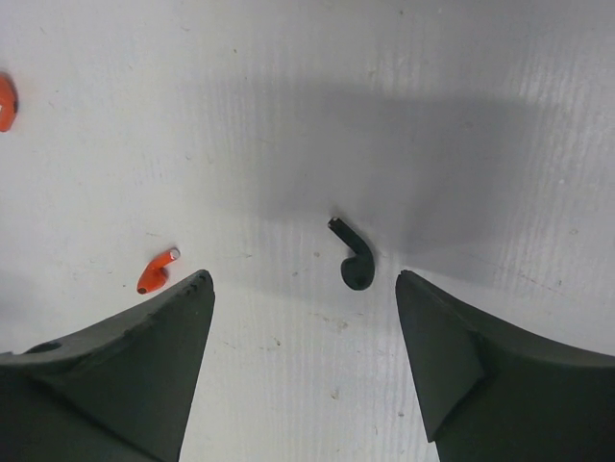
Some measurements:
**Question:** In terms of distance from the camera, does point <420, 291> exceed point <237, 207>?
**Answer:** no

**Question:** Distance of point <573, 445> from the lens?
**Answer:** around 5.7 centimeters

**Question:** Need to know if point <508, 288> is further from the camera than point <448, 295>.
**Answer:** yes

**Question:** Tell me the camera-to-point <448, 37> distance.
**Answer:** around 12.2 centimeters

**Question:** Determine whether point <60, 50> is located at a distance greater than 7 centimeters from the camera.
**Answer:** yes

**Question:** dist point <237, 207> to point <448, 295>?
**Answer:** around 10.5 centimeters

